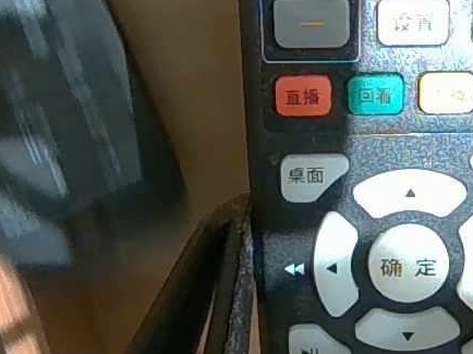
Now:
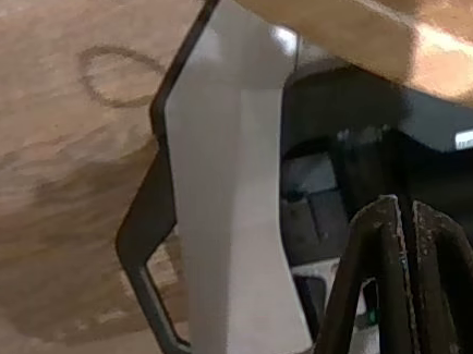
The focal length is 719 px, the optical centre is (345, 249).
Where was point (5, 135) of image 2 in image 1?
out of view
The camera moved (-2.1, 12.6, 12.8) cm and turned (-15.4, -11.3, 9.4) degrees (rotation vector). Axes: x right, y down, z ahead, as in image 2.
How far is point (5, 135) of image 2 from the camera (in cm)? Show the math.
Same point in image 1: out of view, so can't triangulate
Depth by eye ≈ 75.1 cm
